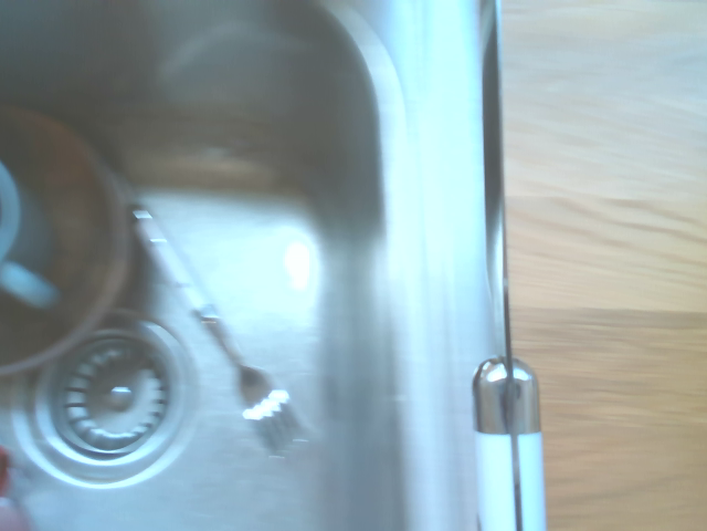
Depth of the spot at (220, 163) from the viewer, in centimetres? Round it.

~48 centimetres.

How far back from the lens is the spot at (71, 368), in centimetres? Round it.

~47 centimetres.

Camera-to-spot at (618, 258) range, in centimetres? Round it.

~30 centimetres.

